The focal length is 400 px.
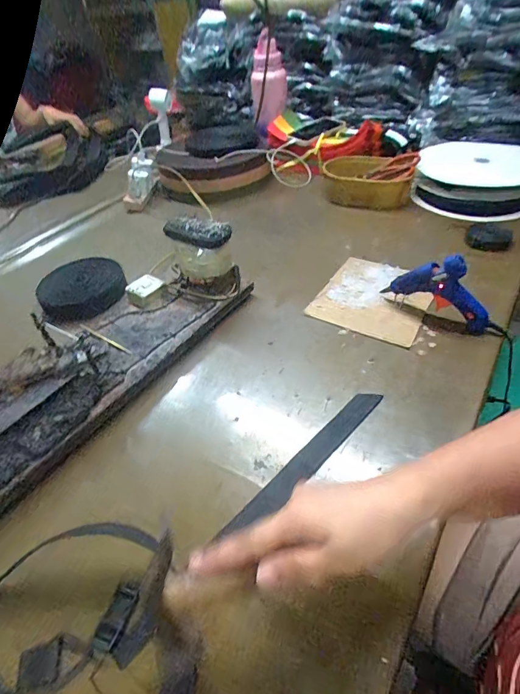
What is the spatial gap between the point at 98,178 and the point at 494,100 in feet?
3.166

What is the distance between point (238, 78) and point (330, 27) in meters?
0.291

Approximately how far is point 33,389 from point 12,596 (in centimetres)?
19.6

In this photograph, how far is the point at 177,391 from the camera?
0.495m

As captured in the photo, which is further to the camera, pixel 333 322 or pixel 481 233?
pixel 481 233

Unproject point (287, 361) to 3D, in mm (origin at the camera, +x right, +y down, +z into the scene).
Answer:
(36, 19, 525)

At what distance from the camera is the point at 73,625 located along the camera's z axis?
32.8 cm

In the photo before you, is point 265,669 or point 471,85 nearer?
point 265,669

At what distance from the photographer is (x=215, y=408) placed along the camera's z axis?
48.2cm

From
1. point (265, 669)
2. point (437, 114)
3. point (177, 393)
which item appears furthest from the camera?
point (437, 114)

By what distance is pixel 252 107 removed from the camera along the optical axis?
1.048 m

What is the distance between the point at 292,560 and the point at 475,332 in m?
0.414

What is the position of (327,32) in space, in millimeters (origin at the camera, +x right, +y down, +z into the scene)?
(146, -683, 868)

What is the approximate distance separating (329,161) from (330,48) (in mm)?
252

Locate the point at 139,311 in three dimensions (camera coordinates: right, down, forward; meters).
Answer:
(-0.177, -0.051, 0.583)

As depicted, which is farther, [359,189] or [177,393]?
[359,189]

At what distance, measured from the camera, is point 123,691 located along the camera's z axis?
29.6cm

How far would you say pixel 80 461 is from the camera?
1.440 feet

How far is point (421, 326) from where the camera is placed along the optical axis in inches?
21.92

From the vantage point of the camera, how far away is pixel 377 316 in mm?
580

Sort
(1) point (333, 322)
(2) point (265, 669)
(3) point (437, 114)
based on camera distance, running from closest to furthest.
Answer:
(2) point (265, 669) → (1) point (333, 322) → (3) point (437, 114)

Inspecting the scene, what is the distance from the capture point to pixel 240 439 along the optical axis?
1.482ft

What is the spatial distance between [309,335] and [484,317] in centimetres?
23.1
